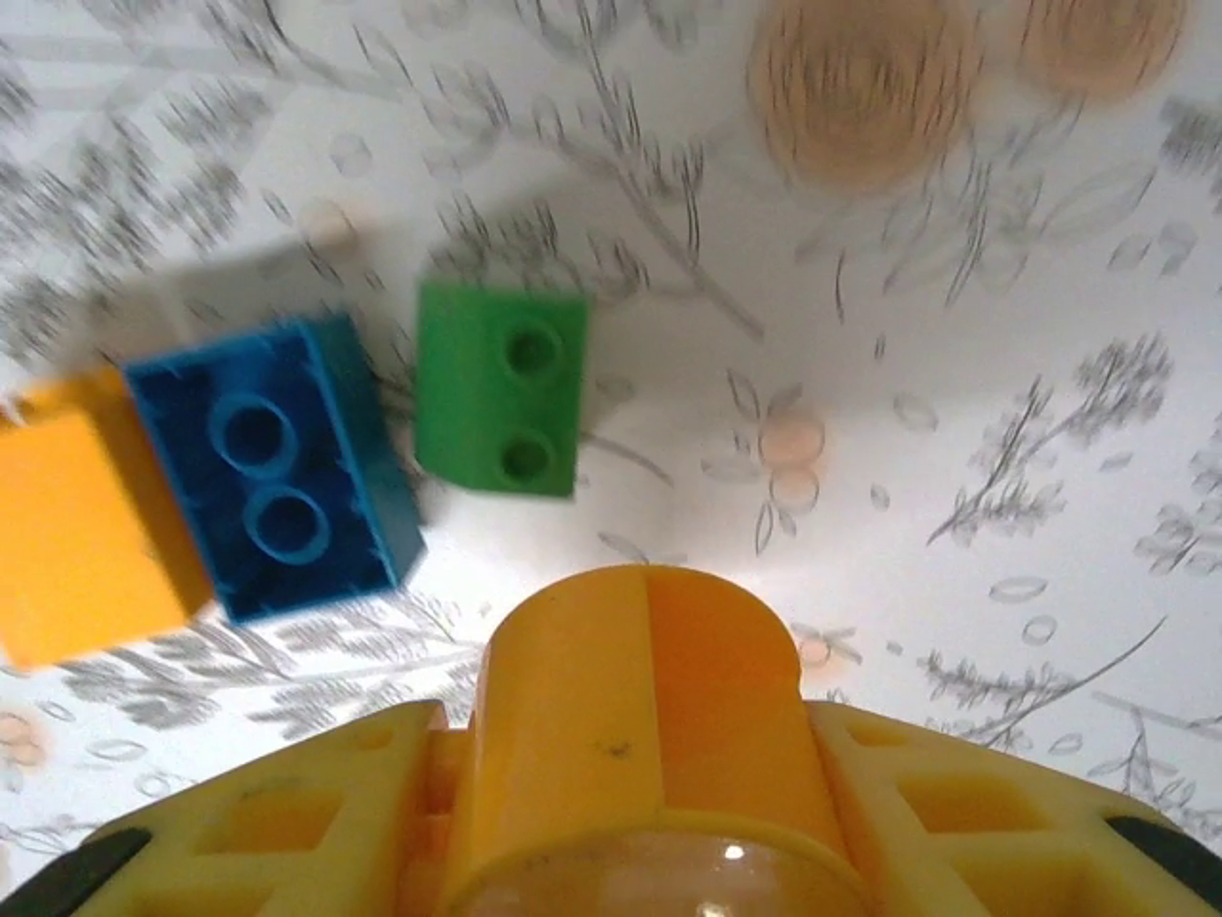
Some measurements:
Should a person facing the camera turn left to look at the small blue studded plastic brick at column 264, row 421?
A: no B: yes
Answer: A
To start with the leftmost of the two items in the image, which should the arm pick up, the green brick at column 499, row 352 or the small blue studded plastic brick at column 264, row 421?
A: the small blue studded plastic brick B: the green brick
Answer: A
Suppose wrapping paper unrolled sideways across the frame reached the green brick at column 499, row 352 first and the orange-yellow brick at column 100, row 562 second. Which edge, left or right, did it start at?
A: left B: right
Answer: B
